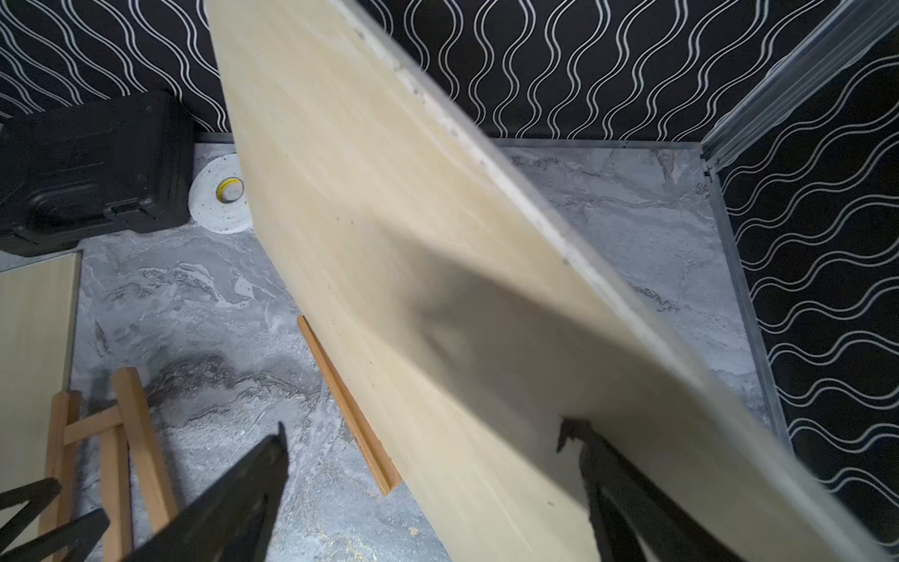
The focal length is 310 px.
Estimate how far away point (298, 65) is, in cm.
12.3
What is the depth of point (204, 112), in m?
0.489
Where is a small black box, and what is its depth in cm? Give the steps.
Pixel: (95, 162)
Edges: (80, 105), (106, 233)
Span in the image = sqrt((106 - 80)^2 + (233 - 105)^2) = 131 px
Physical span ≈ 17.9 cm
Depth = focal length * physical span / span in the image = 310 * 17.9 / 131 = 42.4 cm
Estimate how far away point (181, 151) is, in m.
0.455
